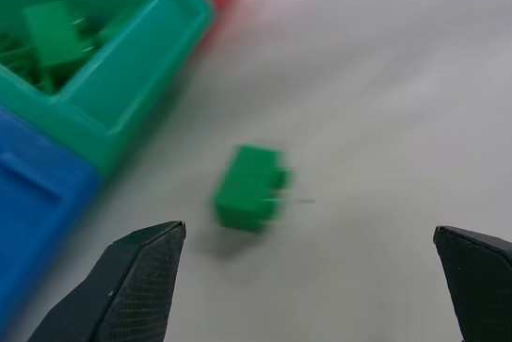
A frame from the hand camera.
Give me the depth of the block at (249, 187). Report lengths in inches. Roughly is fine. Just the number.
6
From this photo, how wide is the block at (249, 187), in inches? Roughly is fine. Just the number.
1
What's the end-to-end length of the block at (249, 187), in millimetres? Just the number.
36
